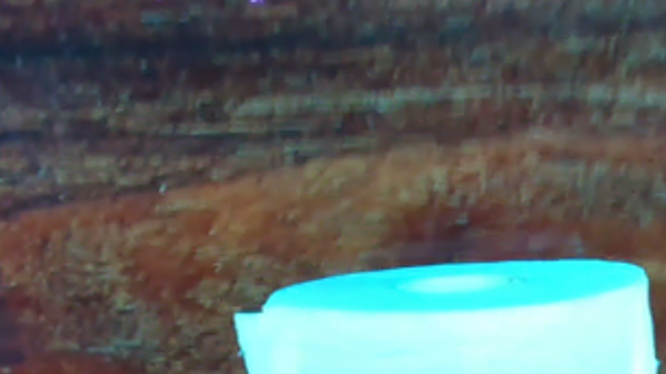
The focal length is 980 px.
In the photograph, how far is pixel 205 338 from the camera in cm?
38.1

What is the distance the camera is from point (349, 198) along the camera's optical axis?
1.227ft

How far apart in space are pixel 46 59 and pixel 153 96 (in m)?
0.042

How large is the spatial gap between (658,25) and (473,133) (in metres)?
0.081

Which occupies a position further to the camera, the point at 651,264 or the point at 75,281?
the point at 75,281

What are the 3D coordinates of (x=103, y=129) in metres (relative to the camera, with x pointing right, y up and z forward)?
(-0.085, 0.022, 0.386)

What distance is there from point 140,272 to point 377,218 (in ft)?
0.299

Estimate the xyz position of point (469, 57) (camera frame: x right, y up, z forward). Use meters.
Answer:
(0.051, 0.049, 0.368)

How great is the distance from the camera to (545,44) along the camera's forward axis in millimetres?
364

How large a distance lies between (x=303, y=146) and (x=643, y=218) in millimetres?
131

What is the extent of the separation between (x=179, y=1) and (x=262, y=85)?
1.75 inches

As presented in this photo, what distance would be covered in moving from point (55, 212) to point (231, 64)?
0.086m

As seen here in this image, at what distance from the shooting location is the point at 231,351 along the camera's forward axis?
0.380 meters

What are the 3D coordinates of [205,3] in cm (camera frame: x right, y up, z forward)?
(-4.7, 6.9, 38.1)

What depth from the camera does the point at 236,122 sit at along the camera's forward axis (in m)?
0.379

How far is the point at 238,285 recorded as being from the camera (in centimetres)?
37.9

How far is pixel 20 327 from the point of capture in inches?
15.36

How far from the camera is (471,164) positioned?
368 mm

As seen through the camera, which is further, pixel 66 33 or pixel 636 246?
pixel 66 33

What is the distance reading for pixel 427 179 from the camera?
370 millimetres
